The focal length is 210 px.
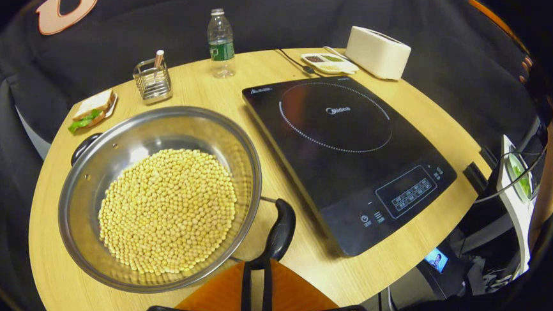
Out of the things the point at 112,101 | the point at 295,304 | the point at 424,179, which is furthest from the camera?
the point at 112,101

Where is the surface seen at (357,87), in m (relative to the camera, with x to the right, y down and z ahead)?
(0.174, -0.165, 0.385)

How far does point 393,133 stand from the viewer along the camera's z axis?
11.46 inches

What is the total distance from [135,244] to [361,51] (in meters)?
0.767

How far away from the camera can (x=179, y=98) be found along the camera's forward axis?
1.350 feet

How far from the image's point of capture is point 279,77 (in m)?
0.487

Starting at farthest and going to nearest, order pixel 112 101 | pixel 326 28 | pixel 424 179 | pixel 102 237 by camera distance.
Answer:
pixel 326 28, pixel 112 101, pixel 424 179, pixel 102 237

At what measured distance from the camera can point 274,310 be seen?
0.225ft

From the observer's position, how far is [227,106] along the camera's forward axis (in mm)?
391

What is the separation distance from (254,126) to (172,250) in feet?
0.849

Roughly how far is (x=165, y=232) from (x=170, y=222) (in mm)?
15

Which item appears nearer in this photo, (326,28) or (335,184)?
(335,184)

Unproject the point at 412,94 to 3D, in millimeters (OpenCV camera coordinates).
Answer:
(432, -221, 502)

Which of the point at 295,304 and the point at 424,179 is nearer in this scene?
the point at 295,304

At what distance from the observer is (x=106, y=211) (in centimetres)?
19.3

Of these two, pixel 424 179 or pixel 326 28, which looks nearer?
pixel 424 179

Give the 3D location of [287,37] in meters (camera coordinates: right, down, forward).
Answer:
(0.053, -0.510, 0.653)

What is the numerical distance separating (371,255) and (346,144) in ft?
0.563

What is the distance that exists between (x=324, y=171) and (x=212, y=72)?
1.390 feet

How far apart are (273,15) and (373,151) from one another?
63.8 centimetres

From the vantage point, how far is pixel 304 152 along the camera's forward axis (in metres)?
0.259

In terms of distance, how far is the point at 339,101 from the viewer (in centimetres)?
34.2

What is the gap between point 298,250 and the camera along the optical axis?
210mm
